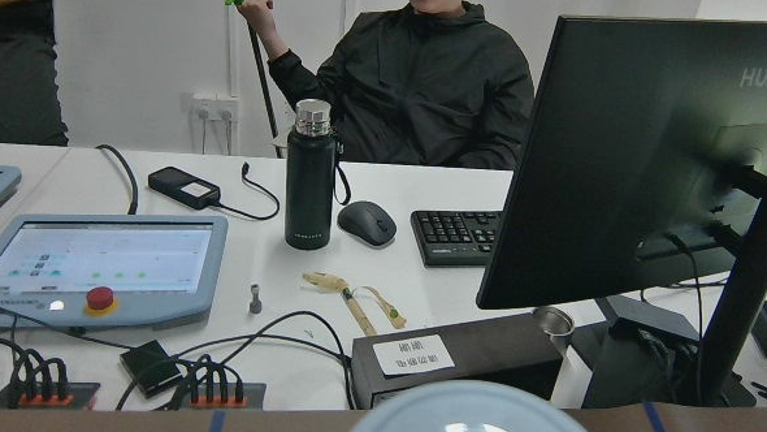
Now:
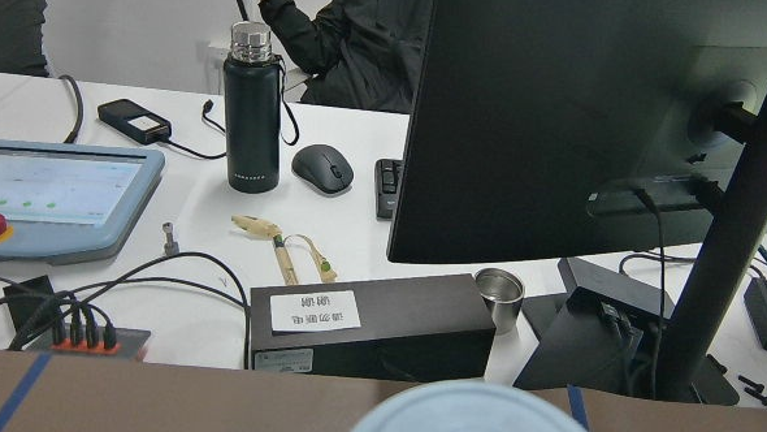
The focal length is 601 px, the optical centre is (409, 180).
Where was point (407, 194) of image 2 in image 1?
[501, 254]
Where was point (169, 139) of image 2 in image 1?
[220, 203]
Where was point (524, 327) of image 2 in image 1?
[573, 354]
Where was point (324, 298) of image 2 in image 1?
[417, 343]
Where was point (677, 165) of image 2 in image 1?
[703, 215]
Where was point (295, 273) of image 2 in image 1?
[369, 321]
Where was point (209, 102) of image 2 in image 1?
[246, 164]
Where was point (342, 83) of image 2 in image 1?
[351, 136]
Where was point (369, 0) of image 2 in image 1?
[370, 59]
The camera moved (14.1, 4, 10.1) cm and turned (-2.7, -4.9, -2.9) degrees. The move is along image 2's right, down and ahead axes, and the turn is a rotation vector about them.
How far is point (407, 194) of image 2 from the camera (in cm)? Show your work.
In image 1: (501, 254)
Lens distortion: small
With the camera's turn undone = (501, 254) rotated by (2.7, 4.9, 2.9) degrees = (551, 232)
Disparity in x = 551 − 407 = 144 px
Pixels from centre = 551 − 409 = 142 px
Depth = (focal length × move right − pixels from centre × move ahead) / disparity = (601 × 14.1 − 142 × 10.1) / 144 = (8474.1 − 1434.2) / 144 = 7039.9 / 144 = 48.9 cm
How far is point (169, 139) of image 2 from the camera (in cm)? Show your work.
In image 1: (220, 203)
Lens distortion: small
With the camera's turn undone = (220, 203) rotated by (2.7, 4.9, 2.9) degrees = (275, 166)
Disparity in x = 275 − 169 = 106 px
Pixels from centre = 275 − 409 = -134 px
Depth = (focal length × move right − pixels from centre × move ahead) / disparity = (601 × 14.1 − (-134) × 10.1) / 106 = (8474.1 − (-1353.4)) / 106 = 9827.5 / 106 = 92.7 cm
